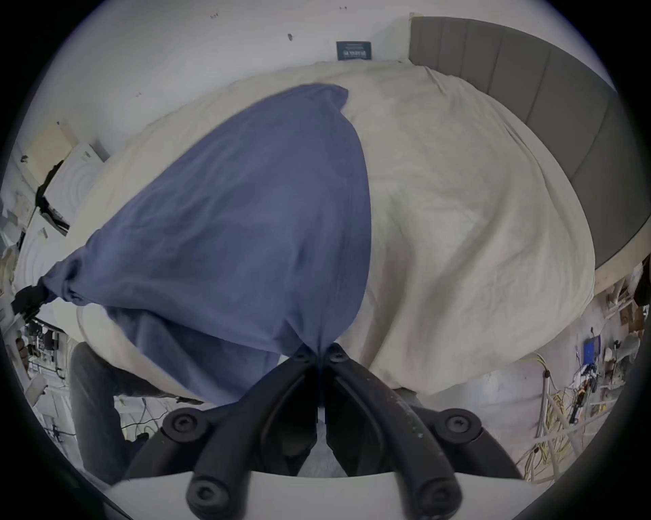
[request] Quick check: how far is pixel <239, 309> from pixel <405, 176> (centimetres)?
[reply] Around 21.2 cm.
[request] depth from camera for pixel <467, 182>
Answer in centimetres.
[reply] Around 17.6 cm.
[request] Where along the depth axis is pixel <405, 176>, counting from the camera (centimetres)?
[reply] Around 18.5 cm.
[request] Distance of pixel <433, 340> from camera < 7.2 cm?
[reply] Nope.
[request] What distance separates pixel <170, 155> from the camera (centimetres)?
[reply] Around 28.3 cm.
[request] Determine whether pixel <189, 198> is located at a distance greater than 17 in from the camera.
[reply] Nope.
